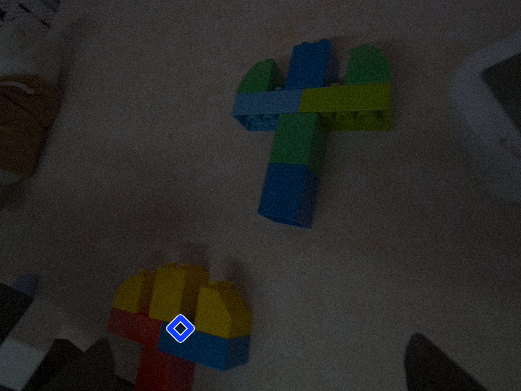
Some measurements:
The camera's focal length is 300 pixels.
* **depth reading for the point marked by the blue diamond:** 22.6 cm
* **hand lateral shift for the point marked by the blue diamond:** 5.7 cm left
